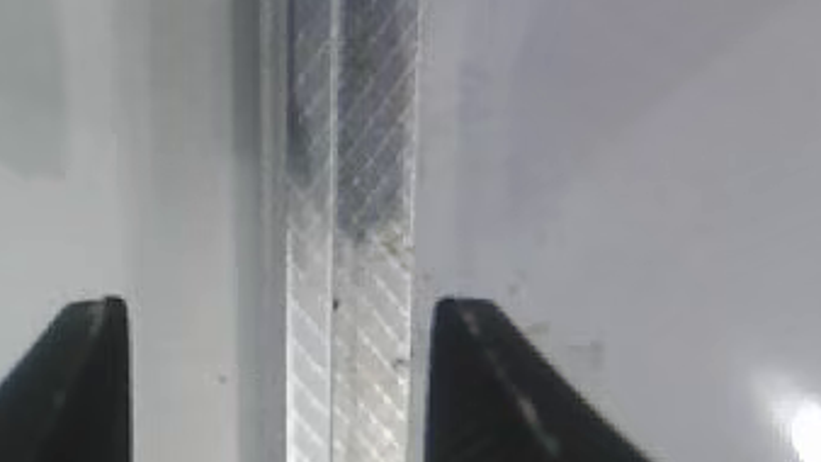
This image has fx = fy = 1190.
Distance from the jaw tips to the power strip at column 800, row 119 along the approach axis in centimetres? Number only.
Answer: not in the image
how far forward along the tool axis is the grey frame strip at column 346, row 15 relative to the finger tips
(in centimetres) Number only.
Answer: 4.1
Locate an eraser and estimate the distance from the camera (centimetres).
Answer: not visible
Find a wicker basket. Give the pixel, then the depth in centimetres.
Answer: no wicker basket in view
